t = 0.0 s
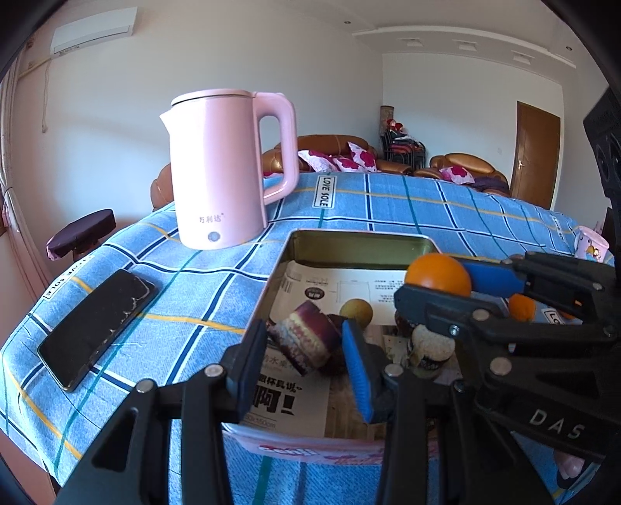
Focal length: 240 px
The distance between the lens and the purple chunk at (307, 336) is 114 millimetres.
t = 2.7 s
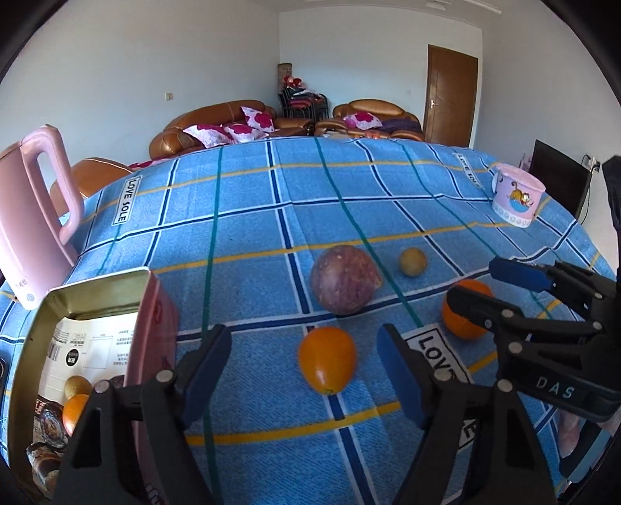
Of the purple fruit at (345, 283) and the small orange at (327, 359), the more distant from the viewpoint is the purple fruit.
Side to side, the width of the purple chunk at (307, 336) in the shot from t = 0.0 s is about 30 millimetres.
